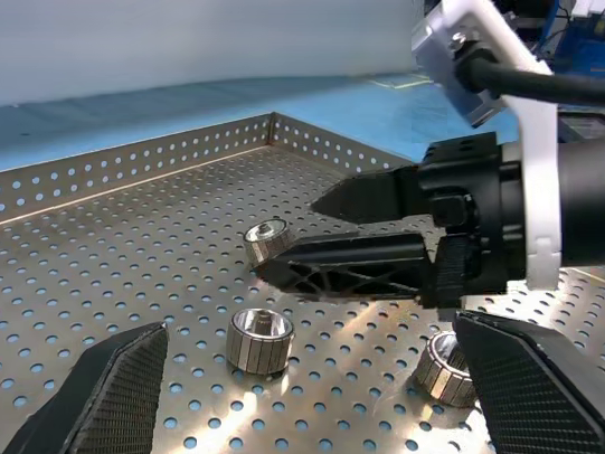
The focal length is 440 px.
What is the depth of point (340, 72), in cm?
86.8
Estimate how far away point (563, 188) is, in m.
0.145
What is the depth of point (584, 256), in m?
0.150
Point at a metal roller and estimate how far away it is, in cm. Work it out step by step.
Position in the image: (260, 338)
Endpoints: (260, 309), (260, 374)
Apparent size = 374 − 309 = 65 px
True size ≈ 3.6 cm
Distance from the camera = focal length × true size ÷ apparent size = 440 × 3.6 ÷ 65 = 24.4 cm
